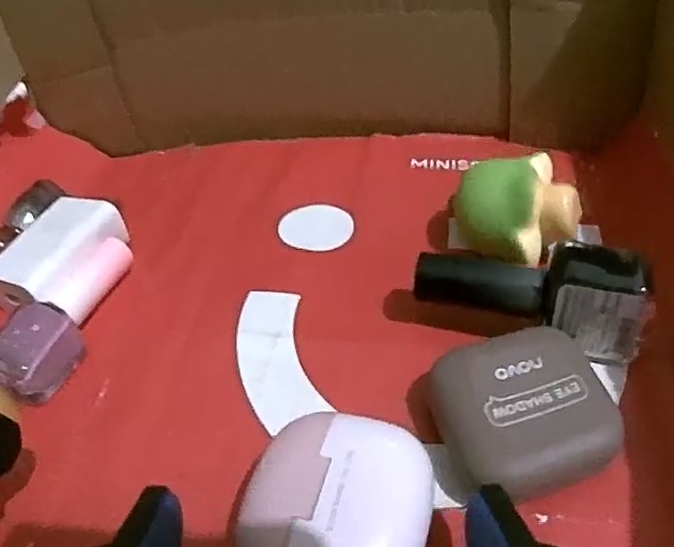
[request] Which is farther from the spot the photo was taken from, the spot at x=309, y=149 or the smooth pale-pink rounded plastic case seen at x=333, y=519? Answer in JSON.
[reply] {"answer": "spot at x=309, y=149"}
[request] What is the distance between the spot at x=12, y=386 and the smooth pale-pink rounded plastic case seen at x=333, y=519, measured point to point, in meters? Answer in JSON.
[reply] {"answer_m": 0.136}
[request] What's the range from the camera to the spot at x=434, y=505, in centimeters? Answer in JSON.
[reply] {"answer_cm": 13.6}
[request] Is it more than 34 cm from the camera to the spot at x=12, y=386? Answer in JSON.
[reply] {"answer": false}
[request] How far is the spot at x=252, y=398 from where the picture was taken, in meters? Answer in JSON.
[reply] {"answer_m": 0.170}
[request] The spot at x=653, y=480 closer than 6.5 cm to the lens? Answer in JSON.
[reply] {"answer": false}
